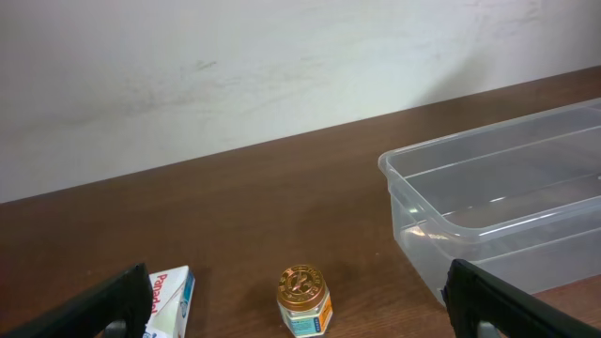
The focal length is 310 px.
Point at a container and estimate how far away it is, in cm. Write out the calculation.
Location: (303, 292)
Endpoints: (279, 305), (329, 296)
Apparent span = √((329 - 279)² + (305 - 296)²) = 51 px
Real span ≈ 4.0 cm
Distance from the camera = focal length × real span / apparent span = 310 × 4.0 / 51 = 24.3 cm
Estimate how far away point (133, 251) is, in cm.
39.4
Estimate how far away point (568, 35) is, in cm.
64.9
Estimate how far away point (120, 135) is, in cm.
57.5
